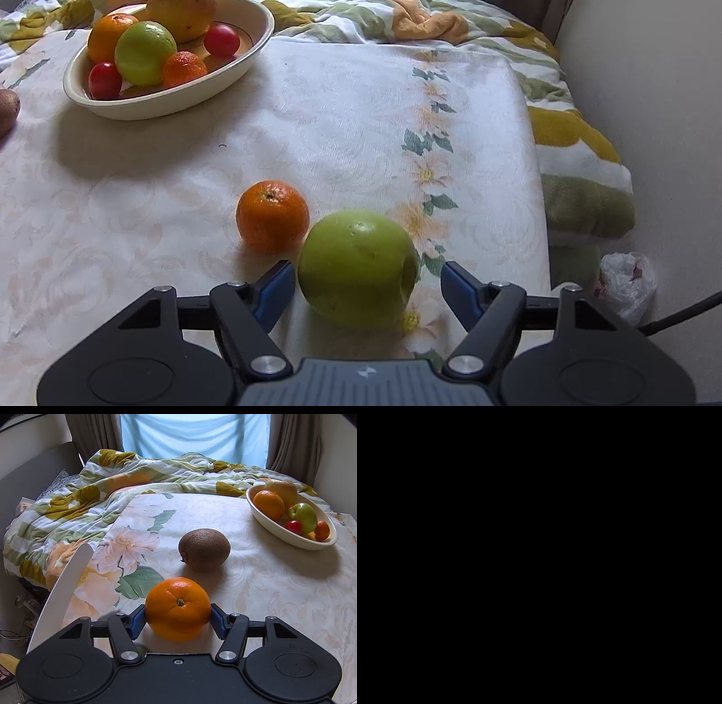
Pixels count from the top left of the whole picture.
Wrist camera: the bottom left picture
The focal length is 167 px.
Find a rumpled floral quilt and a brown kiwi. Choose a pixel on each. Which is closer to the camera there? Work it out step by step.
Rumpled floral quilt: pixel (93, 488), depth ≈ 71.8 cm
Brown kiwi: pixel (204, 549), depth ≈ 17.5 cm
Comparison: 17.5 < 71.8
Closer to the camera: brown kiwi
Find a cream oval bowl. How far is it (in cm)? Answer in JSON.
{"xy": [290, 535], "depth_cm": 19.2}
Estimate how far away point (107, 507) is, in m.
0.679
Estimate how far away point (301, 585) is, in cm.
17.5
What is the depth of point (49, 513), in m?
0.602
